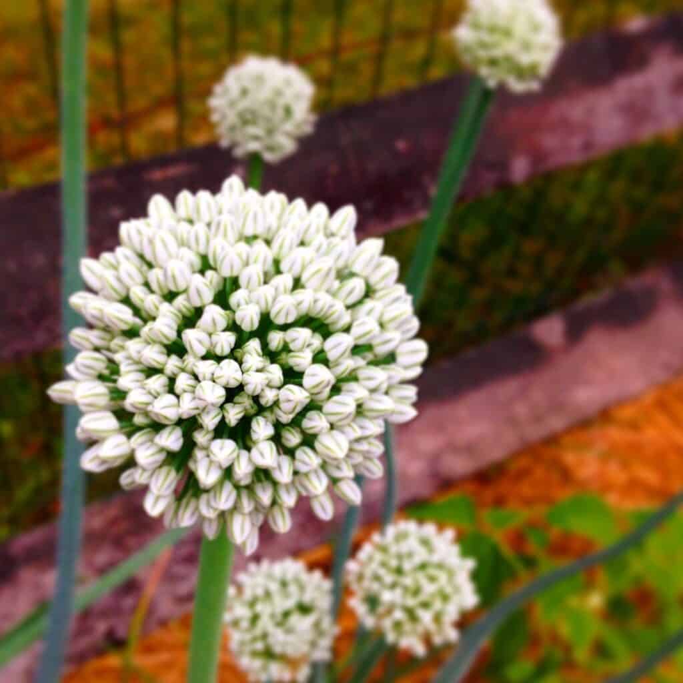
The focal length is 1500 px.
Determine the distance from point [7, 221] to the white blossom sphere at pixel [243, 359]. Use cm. Around 12.7 centimeters, point to point.
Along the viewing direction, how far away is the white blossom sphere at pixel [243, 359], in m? I'd say 0.283 meters.
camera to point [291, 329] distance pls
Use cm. Estimated at 28.7 centimeters.
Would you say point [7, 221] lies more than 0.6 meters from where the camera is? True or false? false
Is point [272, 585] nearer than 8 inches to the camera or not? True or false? false
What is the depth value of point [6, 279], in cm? Estimated at 38.1 centimeters.
